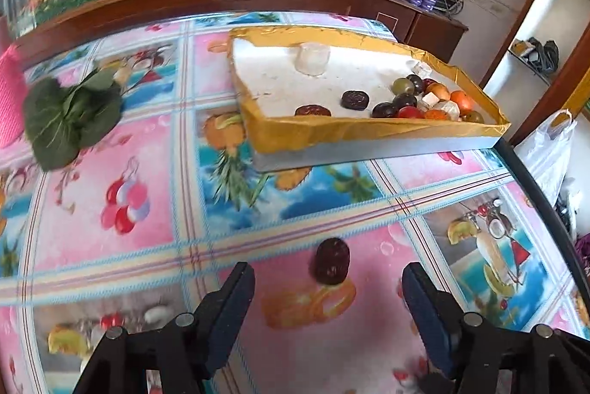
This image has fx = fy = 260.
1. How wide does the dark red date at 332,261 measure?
About 21 millimetres.
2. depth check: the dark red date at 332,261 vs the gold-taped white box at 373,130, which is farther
The gold-taped white box.
